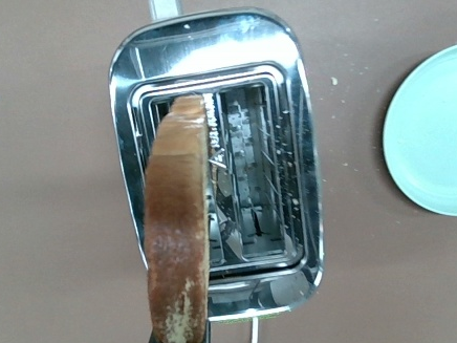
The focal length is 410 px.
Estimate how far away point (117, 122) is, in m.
0.309
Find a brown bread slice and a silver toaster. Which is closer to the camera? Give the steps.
Brown bread slice: at (178, 248), depth ≈ 11.7 cm
Silver toaster: at (298, 174), depth ≈ 31.5 cm
Depths: 11.7 < 31.5
Closer to the camera: brown bread slice
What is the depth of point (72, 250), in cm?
53.1
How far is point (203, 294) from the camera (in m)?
0.123
